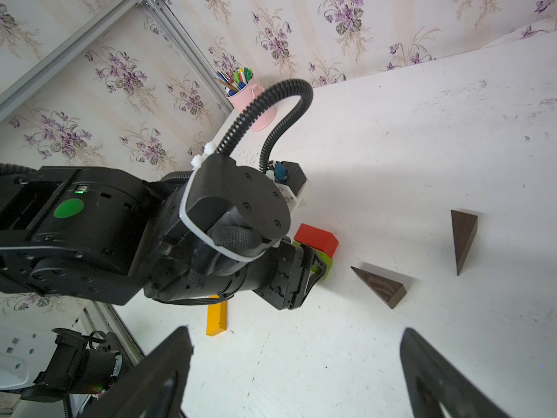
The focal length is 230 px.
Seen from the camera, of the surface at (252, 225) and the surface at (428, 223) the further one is the surface at (428, 223).
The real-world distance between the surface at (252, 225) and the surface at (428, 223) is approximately 26.4 centimetres.
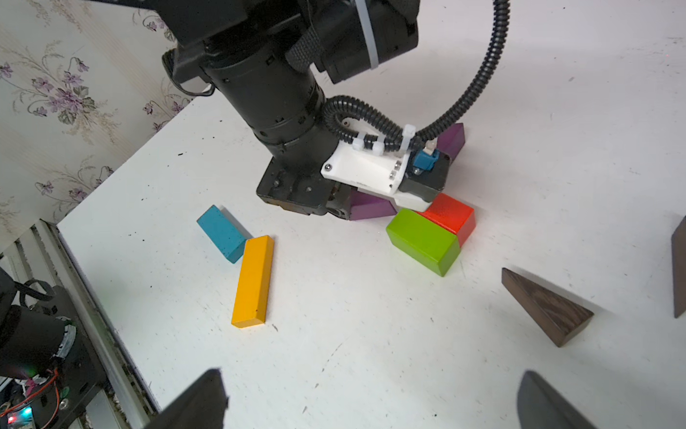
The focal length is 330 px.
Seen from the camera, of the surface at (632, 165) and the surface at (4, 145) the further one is the surface at (4, 145).
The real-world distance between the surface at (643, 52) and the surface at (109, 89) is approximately 81.1 centimetres.
